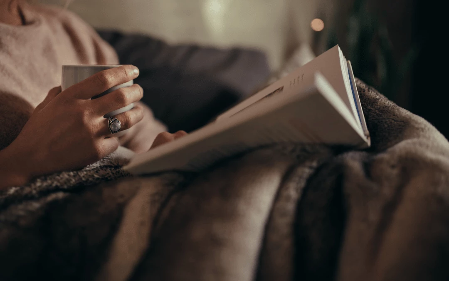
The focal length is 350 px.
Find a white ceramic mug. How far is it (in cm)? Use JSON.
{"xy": [87, 72], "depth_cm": 42.3}
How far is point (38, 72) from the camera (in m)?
0.561
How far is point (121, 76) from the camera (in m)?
0.411
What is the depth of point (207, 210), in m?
0.310
